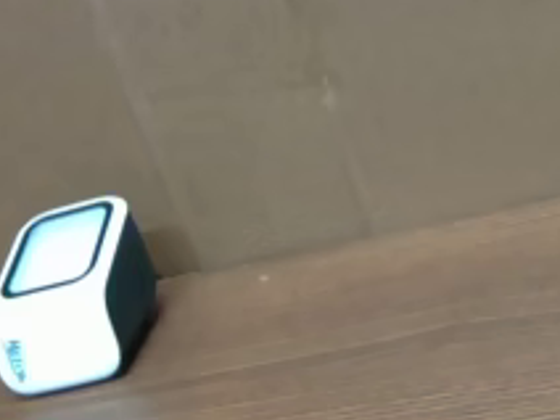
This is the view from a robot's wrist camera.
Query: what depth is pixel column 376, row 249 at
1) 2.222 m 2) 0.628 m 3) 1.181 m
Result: 2
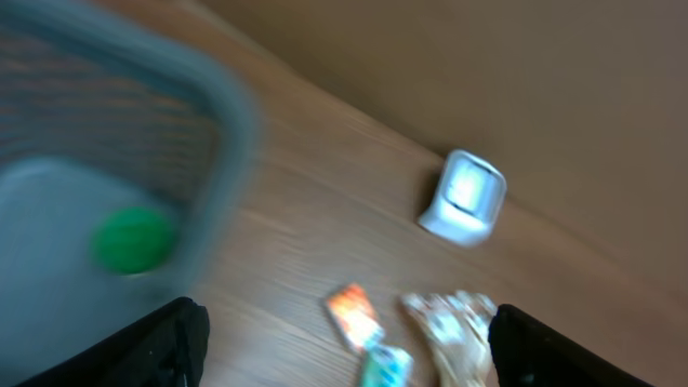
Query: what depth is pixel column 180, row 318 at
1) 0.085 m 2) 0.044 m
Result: 1
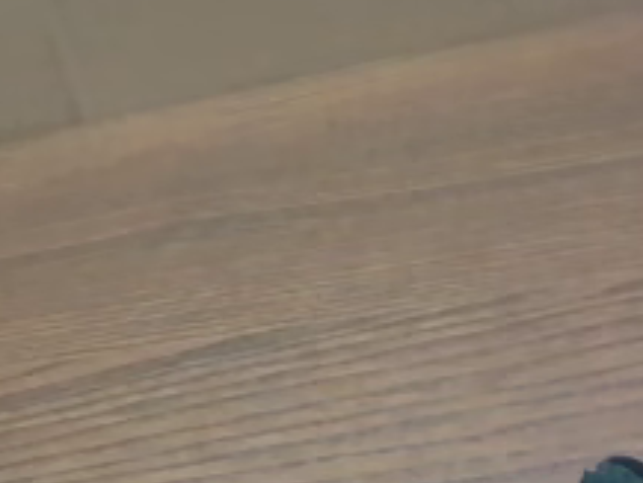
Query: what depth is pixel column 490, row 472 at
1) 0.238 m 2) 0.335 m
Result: 2
